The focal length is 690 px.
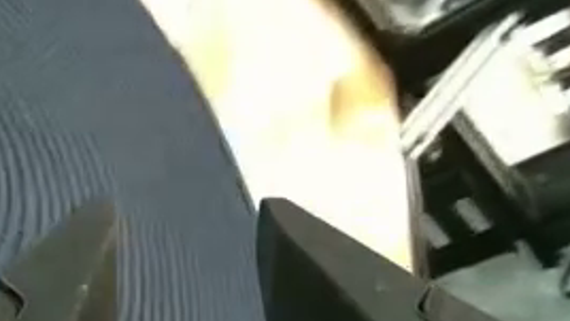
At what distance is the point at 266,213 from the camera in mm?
103

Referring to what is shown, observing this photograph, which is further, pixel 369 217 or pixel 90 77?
pixel 369 217

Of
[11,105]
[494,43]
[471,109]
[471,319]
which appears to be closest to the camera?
[471,319]

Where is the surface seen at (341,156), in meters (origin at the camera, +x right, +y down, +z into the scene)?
(0.033, -0.003, 0.461)

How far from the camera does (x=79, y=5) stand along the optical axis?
0.925 ft

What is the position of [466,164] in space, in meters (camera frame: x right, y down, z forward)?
(0.166, 0.002, 0.704)

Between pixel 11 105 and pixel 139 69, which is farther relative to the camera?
pixel 139 69

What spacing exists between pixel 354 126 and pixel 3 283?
0.446 m

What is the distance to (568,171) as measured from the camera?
77.3 cm

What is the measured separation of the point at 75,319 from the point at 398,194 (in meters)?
0.465

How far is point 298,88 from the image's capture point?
45.5 cm

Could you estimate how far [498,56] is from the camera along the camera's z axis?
62.8 centimetres

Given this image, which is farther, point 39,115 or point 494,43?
point 494,43

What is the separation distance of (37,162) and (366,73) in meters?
0.412

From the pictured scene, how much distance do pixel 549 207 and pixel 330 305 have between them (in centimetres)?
72.4

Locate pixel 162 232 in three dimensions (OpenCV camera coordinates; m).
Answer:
(-0.047, 0.028, 0.263)

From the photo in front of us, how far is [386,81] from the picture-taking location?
629 mm

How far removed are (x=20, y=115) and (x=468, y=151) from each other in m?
0.540

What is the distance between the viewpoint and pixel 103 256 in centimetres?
8.0

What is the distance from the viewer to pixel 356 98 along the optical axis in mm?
541

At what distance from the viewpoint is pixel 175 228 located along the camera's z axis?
10.67 inches

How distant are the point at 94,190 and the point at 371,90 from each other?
0.373 metres

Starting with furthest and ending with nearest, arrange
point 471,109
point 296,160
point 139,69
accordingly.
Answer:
point 471,109
point 296,160
point 139,69
